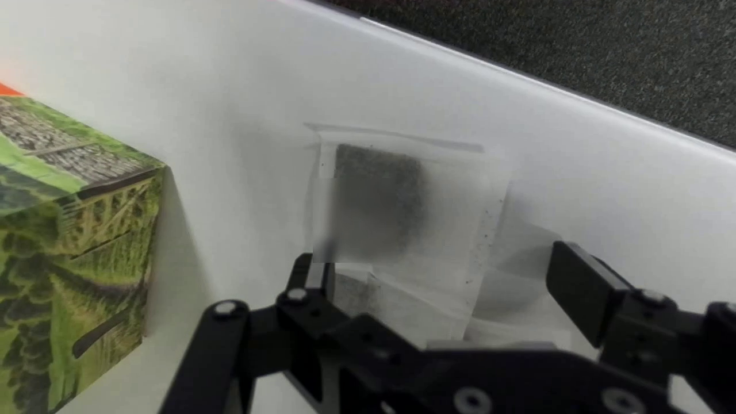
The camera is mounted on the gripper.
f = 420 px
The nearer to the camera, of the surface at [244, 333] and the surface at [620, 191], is the surface at [244, 333].
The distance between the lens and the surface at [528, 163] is 15.6 centimeters.
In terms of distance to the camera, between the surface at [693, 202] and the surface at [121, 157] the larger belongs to the surface at [121, 157].
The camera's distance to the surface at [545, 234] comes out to 16.4 centimeters.
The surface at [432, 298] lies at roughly 19.0 centimeters from the camera.
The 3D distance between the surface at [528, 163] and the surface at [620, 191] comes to 3.3 centimeters.
